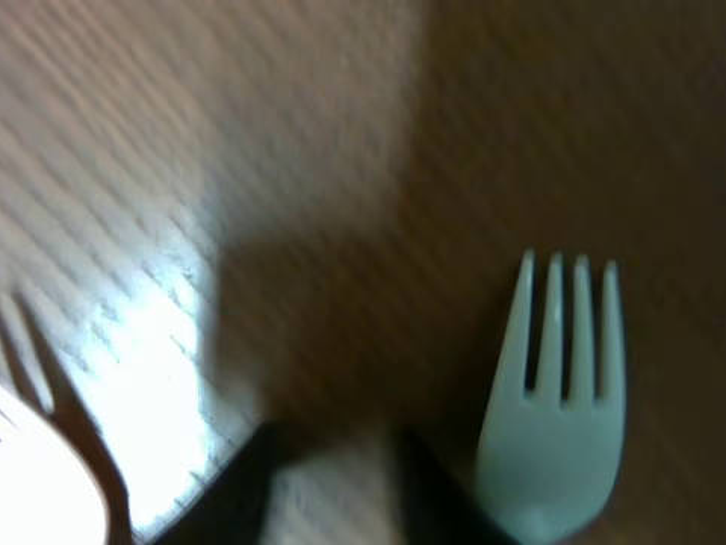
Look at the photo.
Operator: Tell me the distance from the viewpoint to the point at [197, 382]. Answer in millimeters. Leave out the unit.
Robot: 91
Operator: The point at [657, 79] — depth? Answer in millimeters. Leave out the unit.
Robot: 86
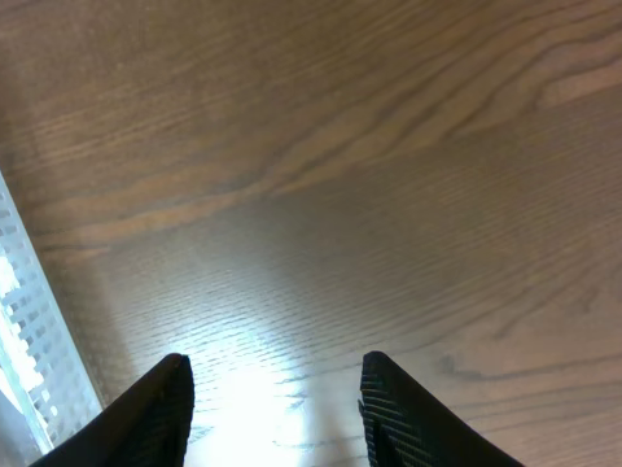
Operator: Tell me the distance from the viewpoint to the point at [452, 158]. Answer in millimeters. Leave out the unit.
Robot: 348
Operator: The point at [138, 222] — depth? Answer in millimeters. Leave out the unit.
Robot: 333
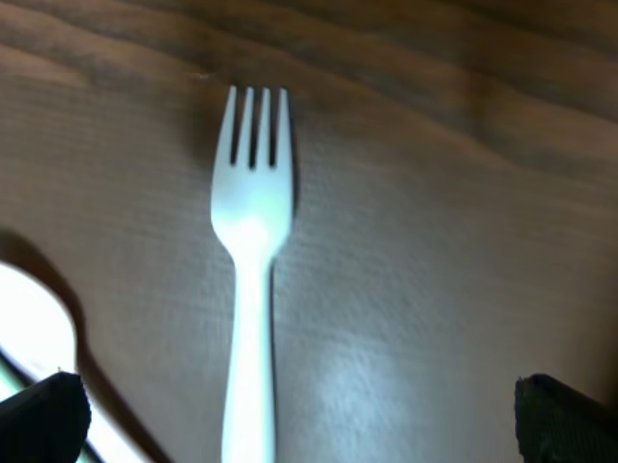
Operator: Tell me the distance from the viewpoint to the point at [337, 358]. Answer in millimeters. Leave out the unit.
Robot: 172
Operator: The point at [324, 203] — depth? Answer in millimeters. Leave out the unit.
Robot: 153
